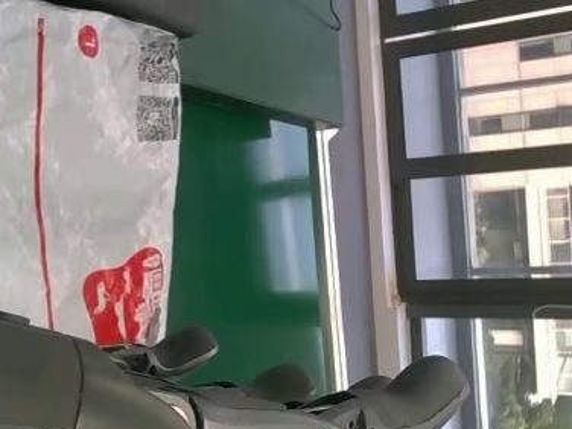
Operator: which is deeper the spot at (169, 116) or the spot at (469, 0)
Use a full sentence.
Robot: Comparing the spot at (469, 0) and the spot at (169, 116), the more distant object is the spot at (469, 0).
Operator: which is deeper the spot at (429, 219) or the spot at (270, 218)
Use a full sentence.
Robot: Comparing the spot at (270, 218) and the spot at (429, 219), the more distant object is the spot at (429, 219).
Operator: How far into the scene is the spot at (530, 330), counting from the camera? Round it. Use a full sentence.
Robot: The distance between the camera and the spot at (530, 330) comes out to 10 ft.
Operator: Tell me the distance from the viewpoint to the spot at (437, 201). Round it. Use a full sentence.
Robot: Looking through the camera, the spot at (437, 201) is about 11 ft away.
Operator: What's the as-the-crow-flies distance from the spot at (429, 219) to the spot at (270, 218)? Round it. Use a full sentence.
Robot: Taking depth into account, the spot at (429, 219) and the spot at (270, 218) are 9 ft apart.
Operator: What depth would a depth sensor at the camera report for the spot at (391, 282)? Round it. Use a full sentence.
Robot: Seen from the camera, the spot at (391, 282) lies at a depth of 11 ft.
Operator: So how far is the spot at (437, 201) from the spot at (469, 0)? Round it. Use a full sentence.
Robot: The spot at (437, 201) and the spot at (469, 0) are 3 ft apart.
